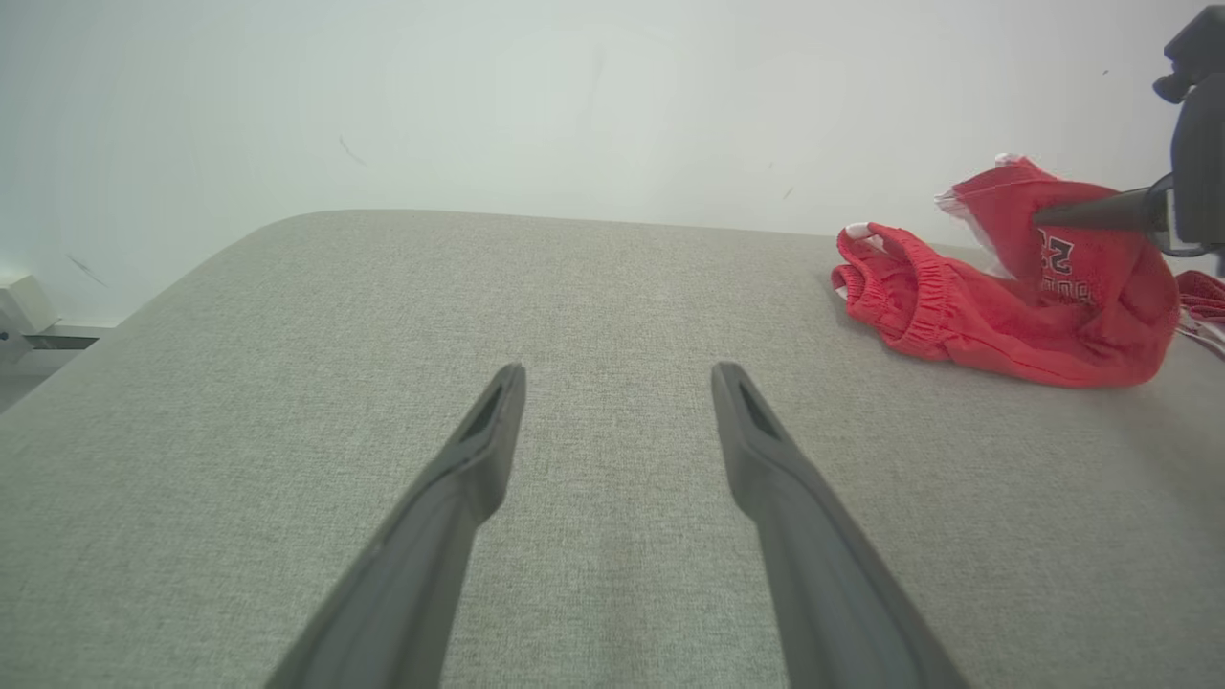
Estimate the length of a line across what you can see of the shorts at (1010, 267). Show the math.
Real span ≈ 13.6 cm
Edge pixels: (989, 371), (1032, 162)
Apparent span = √((1032 - 989)² + (371 - 162)²) = 213 px
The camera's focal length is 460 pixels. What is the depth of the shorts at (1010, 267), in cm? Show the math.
Distance from the camera = focal length × real span / apparent span = 460 × 13.6 / 213 = 29.4 cm
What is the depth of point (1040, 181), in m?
0.274
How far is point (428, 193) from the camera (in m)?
0.628
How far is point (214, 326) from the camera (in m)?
0.298
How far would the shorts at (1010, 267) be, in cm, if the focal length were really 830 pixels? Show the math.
Distance from the camera = focal length × real span / apparent span = 830 × 13.6 / 213 = 53.0 cm
